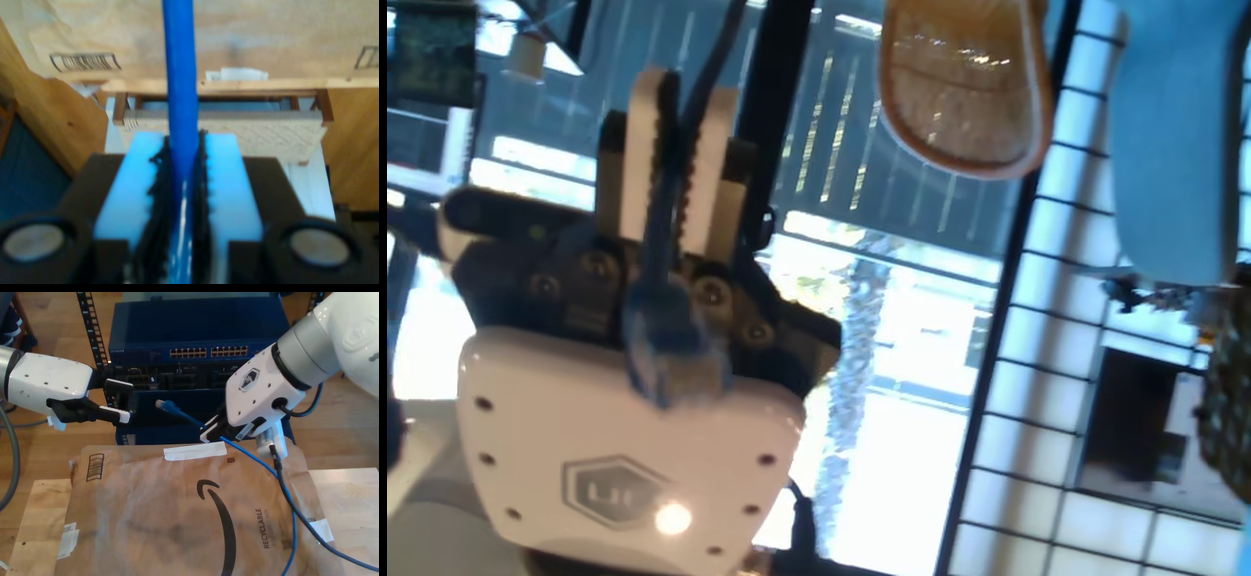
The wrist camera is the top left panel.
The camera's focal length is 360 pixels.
(1) Judging from the image, how far is the spot at (x=51, y=13) from the spot at (x=111, y=11) (m)? Use a full sentence.
Solution: Measured point to point, the spot at (x=51, y=13) and the spot at (x=111, y=11) are 0.07 m apart.
(2) Judging from the image, how far is the spot at (x=42, y=118) from the spot at (x=75, y=133) (m)? Use a full sentence.
Solution: Measured point to point, the spot at (x=42, y=118) and the spot at (x=75, y=133) are 0.21 m apart.
(3) Judging from the image, how far is the spot at (x=343, y=22) from the spot at (x=234, y=119) (m)? Use a full sentence.
Solution: Measured point to point, the spot at (x=343, y=22) and the spot at (x=234, y=119) are 1.02 m apart.
(4) Where along the depth axis is the spot at (x=51, y=13), counting from the camera (m)? Use a full sentence.
Solution: The distance from the camera to the spot at (x=51, y=13) is 0.39 m.
